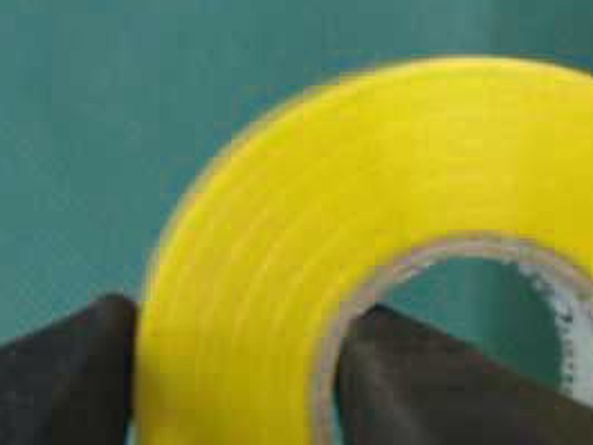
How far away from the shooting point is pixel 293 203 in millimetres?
133

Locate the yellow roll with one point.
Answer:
[448, 335]

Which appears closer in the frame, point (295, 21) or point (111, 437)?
point (111, 437)

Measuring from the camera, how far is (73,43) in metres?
0.232

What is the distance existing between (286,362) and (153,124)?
0.104 m

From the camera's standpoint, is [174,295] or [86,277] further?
[86,277]

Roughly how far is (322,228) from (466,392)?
0.025 meters

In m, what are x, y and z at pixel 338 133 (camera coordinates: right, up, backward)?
(0.004, 0.008, -0.133)

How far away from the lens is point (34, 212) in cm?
22.9

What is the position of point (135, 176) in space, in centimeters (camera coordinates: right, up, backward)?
(-2.5, 0.7, -23.1)

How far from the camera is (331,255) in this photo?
13.4 cm

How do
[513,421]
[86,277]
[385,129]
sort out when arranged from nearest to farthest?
[513,421] → [385,129] → [86,277]

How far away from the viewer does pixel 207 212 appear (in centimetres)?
13.3

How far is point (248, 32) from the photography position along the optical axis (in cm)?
23.5

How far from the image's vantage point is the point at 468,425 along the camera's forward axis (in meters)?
0.107

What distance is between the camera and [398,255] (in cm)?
13.5

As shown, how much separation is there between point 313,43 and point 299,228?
106 millimetres

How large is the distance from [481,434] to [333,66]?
13.7 cm
